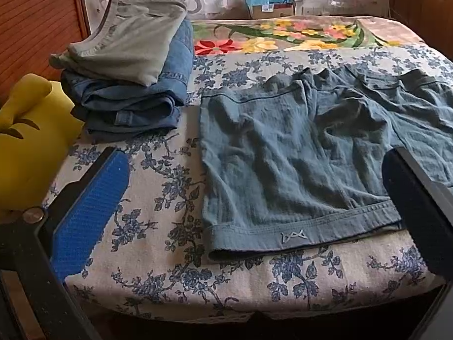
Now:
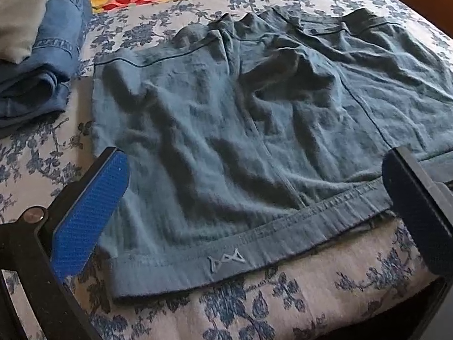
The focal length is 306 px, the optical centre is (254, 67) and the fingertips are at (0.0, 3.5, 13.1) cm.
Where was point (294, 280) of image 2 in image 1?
[338, 256]
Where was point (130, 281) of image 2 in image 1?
[225, 240]
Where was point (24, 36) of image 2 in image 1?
[153, 67]
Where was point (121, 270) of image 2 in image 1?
[220, 233]
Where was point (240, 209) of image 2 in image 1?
[307, 205]
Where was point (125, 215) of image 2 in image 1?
[226, 202]
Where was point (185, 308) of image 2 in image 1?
[257, 267]
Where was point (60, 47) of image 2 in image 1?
[179, 79]
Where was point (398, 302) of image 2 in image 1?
[417, 292]
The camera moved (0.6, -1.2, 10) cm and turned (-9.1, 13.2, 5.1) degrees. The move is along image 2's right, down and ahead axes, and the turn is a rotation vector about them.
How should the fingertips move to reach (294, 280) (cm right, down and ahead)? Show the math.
Match in image 1: (338, 256)
Lens distortion: significant, but it mostly cancels in the depth
Corrected for the turn = (338, 256) rotated by (9.1, -13.2, -5.1) degrees = (274, 185)
Disparity in y = 185 - 280 = -95 px
Pixels from centre = 185 - 67 = 118 px
Depth = (focal length · move down - pixels from centre · move ahead) / disparity = (306 · (-1.2) - 118 · 10) / (-95) = (-367.2 - 1180) / (-95) = -1547.2 / (-95) = 16.3 cm
Right of the camera ≈ 2.6 cm
Down from the camera ≈ 13.9 cm
Offset = (right, down, depth) - fingertips = (2.6, 13.9, 16.3) - (0.0, 3.5, 13.1) = (2.6, 10.4, 3.2) cm
Between the fingers? no
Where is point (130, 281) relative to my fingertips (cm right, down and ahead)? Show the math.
Match in image 1: (225, 240)
Lens distortion: too large to triangulate
Depth ≈ 13.3 cm
Right of the camera ≈ -7.1 cm
Down from the camera ≈ 12.3 cm
Offset = (right, down, depth) - fingertips = (-7.1, 12.3, 13.3) - (0.0, 3.5, 13.1) = (-7.1, 8.8, 0.2) cm
Between the fingers? no
